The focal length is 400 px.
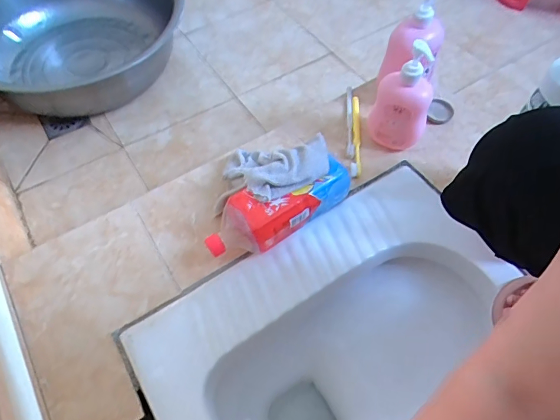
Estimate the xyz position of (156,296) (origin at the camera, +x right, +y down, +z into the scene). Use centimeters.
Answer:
(-17.2, 12.0, 55.5)

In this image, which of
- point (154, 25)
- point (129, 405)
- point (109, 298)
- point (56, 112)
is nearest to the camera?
point (129, 405)

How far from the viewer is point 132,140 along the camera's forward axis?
981 millimetres

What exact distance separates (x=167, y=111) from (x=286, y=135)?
46.9 cm

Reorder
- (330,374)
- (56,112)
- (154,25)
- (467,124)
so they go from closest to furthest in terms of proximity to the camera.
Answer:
1. (330,374)
2. (467,124)
3. (56,112)
4. (154,25)

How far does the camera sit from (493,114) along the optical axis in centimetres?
95.3

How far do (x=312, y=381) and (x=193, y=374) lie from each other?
229 mm

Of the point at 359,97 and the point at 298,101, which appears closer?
the point at 359,97

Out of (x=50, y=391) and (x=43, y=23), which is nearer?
(x=50, y=391)

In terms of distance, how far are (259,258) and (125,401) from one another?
244 millimetres

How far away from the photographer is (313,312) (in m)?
0.616

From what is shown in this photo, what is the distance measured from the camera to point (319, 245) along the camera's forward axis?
1.949 ft

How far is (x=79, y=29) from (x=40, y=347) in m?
1.086

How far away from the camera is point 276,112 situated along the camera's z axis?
1026 mm

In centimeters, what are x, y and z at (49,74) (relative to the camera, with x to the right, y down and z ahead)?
(-67.3, -39.6, 116.4)

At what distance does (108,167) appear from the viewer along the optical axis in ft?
2.971

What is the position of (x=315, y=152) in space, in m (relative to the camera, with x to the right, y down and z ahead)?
(0.052, -0.085, 0.588)

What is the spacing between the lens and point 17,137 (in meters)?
1.016

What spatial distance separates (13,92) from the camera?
913 millimetres

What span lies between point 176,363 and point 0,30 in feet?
4.023

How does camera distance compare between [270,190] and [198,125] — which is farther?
[198,125]

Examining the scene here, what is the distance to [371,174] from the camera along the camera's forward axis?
67.0 cm

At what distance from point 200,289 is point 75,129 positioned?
68.0 centimetres
